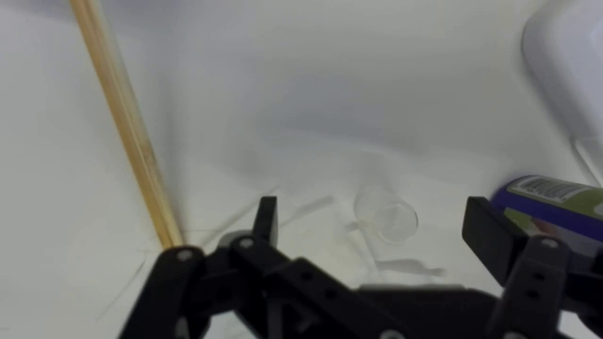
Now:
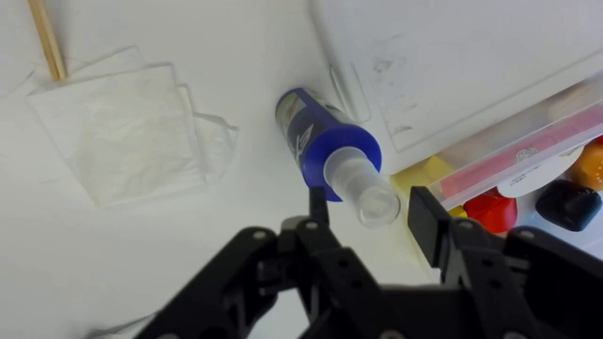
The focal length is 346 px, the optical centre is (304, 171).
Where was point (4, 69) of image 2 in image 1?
[105, 269]
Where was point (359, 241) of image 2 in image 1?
out of view
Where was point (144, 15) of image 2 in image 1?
[286, 140]
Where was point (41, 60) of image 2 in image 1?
[153, 243]
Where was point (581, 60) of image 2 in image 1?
out of view
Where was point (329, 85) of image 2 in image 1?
[575, 168]
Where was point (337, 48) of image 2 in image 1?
[589, 109]
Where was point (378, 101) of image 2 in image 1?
out of view
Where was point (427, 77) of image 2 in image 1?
out of view
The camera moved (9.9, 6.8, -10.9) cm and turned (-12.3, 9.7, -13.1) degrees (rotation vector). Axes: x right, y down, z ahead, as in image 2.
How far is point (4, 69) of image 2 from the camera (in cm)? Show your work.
Match in image 1: (105, 269)
Lens distortion: small
Corrected for the turn = (105, 269) rotated by (12.3, -9.7, 13.1) degrees = (14, 141)
Parallax in y = 141 - 69 = 72 px
Pixels from centre = 141 - 171 = -30 px
Depth = (focal length * move down - pixels from centre * move ahead) / parallax = (346 * 6.8 - (-30) * (-10.9)) / 72 = (2352.8 - 327) / 72 = 2025.8 / 72 = 28.1 cm
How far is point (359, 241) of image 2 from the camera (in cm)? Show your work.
Match in image 1: out of view, so can't triangulate
Depth ~ 41.3 cm
